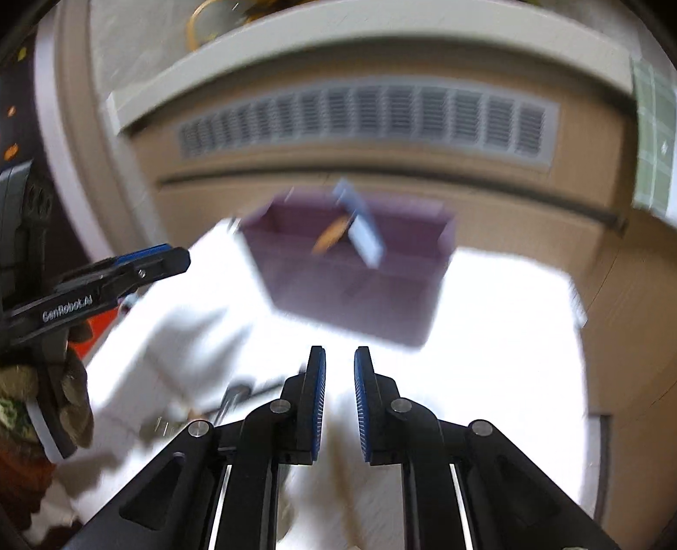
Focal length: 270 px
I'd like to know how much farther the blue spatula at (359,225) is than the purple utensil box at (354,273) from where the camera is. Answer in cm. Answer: 3.7 centimeters.
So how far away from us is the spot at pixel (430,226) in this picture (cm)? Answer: 21.8 centimeters.
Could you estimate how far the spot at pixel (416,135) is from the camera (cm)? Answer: 26.4 centimeters.
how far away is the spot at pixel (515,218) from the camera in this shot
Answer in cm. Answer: 27.3 centimeters.
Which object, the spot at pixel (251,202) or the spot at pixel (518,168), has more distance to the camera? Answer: The spot at pixel (251,202).
